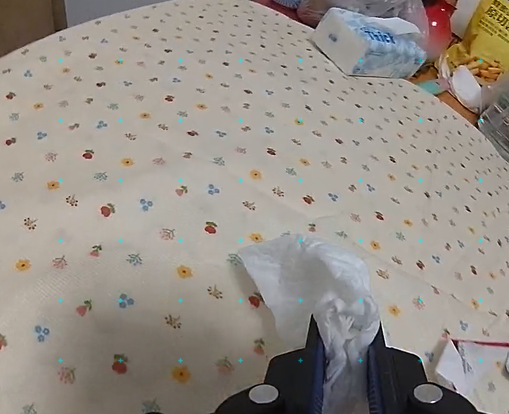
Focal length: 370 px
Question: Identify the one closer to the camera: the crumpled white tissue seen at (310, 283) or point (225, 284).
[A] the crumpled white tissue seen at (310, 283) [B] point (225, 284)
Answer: A

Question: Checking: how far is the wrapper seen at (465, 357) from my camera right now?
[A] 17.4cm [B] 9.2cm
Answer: A

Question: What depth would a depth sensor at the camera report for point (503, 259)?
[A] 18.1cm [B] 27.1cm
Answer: B

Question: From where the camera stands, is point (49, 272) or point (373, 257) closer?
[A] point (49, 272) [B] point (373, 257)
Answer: A

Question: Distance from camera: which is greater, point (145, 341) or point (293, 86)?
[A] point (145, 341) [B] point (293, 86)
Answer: B

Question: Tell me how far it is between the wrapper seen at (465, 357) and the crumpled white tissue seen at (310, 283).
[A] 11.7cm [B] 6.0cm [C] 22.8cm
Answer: A

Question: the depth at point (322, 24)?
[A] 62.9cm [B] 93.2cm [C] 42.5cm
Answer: C

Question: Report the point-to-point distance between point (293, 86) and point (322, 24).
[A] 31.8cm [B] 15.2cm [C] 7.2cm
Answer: B

